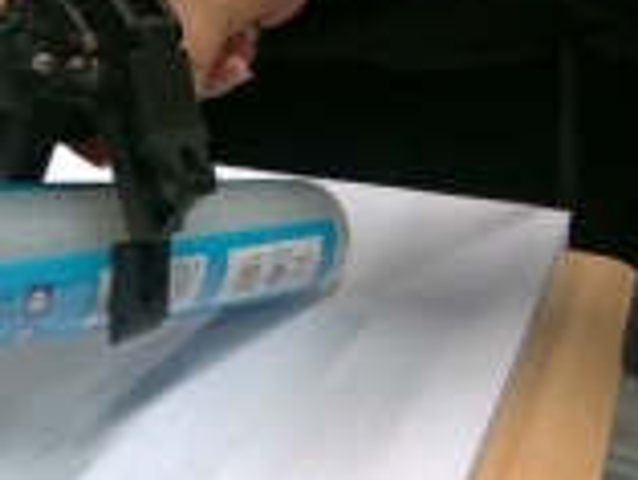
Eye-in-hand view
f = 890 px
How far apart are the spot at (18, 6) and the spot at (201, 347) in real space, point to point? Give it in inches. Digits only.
8.0
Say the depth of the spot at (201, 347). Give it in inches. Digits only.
16.6
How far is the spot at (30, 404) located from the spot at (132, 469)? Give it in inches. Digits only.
2.5
